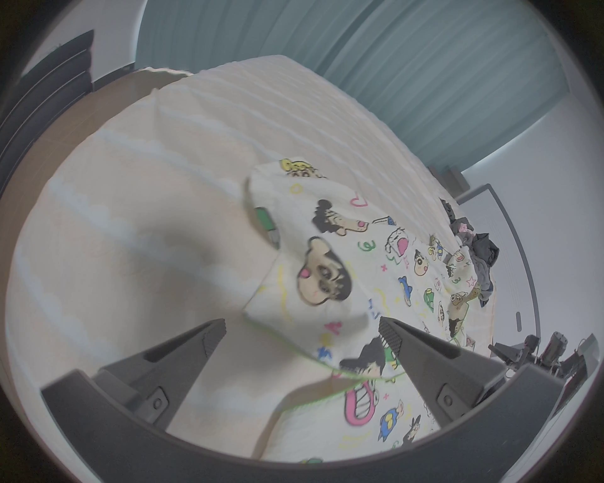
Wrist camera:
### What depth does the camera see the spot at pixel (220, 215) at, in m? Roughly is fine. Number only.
0.12

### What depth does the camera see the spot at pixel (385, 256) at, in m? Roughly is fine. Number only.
0.18

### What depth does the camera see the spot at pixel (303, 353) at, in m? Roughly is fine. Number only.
0.10

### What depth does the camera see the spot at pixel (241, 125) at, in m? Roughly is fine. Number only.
0.18

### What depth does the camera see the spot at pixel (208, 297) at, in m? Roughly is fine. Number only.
0.09

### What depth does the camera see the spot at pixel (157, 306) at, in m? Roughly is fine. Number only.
0.08

